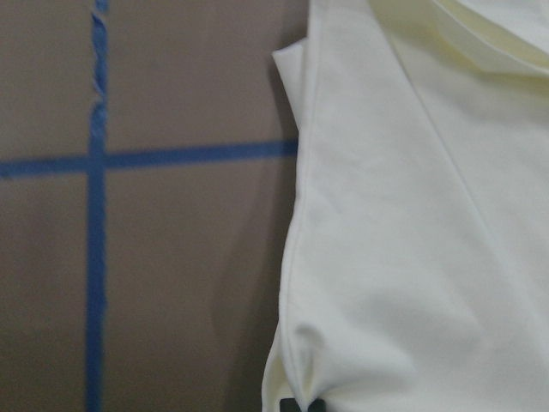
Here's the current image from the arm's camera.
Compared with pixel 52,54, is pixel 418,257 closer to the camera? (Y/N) Y
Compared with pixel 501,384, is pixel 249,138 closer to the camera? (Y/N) N
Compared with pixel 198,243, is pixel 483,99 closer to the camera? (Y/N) N
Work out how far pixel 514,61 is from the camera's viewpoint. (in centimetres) 26.1 centimetres
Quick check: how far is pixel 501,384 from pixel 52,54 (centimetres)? 32.5 centimetres
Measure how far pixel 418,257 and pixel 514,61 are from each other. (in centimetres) 15.5 centimetres
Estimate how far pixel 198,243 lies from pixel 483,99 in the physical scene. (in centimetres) 20.0 centimetres
